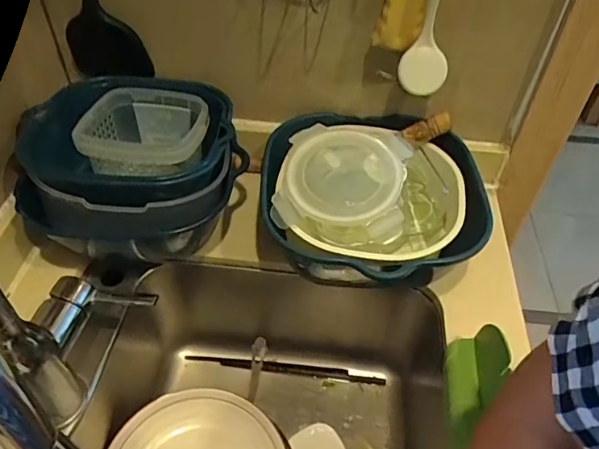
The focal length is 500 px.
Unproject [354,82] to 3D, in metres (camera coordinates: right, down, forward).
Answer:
(0.070, -0.180, 0.638)

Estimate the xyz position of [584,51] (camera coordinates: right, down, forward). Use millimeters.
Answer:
(309, -187, 541)

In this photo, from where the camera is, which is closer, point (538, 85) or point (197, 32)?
point (538, 85)

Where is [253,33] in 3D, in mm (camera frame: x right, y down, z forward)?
(-56, -232, 610)

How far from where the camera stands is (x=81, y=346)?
1.812 feet

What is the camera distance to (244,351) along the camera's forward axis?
2.421 ft

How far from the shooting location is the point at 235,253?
60.8 centimetres

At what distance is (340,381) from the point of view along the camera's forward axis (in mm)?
710

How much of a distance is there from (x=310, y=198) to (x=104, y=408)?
1.082ft

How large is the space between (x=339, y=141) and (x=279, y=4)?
0.17 m

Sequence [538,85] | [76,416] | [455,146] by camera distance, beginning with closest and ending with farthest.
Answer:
[76,416] < [538,85] < [455,146]

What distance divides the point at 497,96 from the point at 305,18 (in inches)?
11.10

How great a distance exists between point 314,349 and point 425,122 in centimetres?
35.0

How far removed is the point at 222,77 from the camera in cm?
69.6

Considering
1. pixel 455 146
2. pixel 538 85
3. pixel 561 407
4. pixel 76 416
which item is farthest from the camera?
pixel 455 146

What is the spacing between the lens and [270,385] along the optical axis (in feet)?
2.30

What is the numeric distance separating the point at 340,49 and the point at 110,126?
0.29 m

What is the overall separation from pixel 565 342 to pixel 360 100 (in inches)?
17.40

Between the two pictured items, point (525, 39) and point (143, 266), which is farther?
point (143, 266)

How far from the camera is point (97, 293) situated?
1.639 ft

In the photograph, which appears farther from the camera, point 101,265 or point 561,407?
point 101,265

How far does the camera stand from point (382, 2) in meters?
0.54

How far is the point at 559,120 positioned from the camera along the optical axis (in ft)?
2.07
